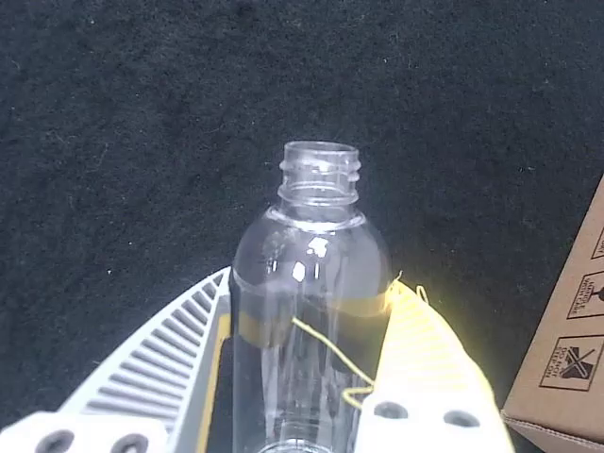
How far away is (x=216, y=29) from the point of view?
0.195 metres

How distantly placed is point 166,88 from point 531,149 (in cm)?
17.3

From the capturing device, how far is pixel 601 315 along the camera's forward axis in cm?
15.9

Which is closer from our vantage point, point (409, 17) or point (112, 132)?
point (112, 132)

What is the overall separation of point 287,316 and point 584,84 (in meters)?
0.221

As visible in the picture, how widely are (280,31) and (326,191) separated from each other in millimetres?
120

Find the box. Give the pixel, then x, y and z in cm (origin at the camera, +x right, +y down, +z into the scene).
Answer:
(566,358), at (10.3, 5.1, 16.0)

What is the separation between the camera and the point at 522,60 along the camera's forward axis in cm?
22.5

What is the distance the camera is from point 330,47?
0.204 metres

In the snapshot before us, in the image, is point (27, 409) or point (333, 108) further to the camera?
point (333, 108)

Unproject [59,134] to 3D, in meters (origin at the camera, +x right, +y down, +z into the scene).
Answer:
(-0.091, -0.034, 0.169)

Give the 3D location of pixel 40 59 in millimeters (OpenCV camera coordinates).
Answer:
(-103, -66, 177)

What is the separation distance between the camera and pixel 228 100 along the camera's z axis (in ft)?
0.612

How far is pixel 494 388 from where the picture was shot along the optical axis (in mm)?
173

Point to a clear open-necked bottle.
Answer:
[311, 246]

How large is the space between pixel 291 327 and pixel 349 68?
0.140 meters

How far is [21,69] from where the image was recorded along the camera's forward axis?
0.174 m

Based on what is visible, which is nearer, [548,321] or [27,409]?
[27,409]

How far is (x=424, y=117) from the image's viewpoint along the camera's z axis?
0.203m
